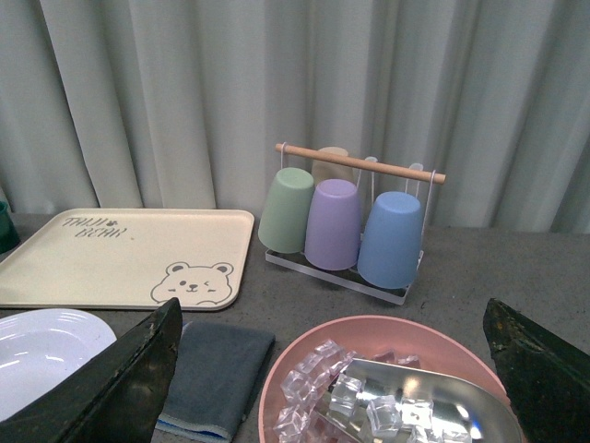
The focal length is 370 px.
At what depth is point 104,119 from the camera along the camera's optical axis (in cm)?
62.0

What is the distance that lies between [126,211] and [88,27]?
12.92 inches

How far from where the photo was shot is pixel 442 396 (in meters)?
0.293

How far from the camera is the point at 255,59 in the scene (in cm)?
56.3

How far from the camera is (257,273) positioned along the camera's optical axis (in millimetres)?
583

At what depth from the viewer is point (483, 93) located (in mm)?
618

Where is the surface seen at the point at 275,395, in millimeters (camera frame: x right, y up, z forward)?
(-17, -141, 305)

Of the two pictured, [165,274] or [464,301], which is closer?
[464,301]

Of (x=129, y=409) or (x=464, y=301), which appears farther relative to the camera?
(x=464, y=301)

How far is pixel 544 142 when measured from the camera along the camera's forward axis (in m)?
0.641

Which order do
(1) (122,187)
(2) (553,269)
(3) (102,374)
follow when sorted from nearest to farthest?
(3) (102,374) < (2) (553,269) < (1) (122,187)

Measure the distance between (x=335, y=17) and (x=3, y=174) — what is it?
0.688 metres

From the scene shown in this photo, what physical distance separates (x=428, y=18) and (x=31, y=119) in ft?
2.202

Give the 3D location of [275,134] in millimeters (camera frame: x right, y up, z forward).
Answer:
(-34, 156, 626)

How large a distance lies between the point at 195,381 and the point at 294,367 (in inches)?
5.02

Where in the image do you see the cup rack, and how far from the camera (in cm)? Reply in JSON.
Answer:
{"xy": [359, 163], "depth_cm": 51.9}

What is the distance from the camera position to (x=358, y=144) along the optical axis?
63.7 centimetres

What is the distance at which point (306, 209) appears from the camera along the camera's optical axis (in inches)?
19.59
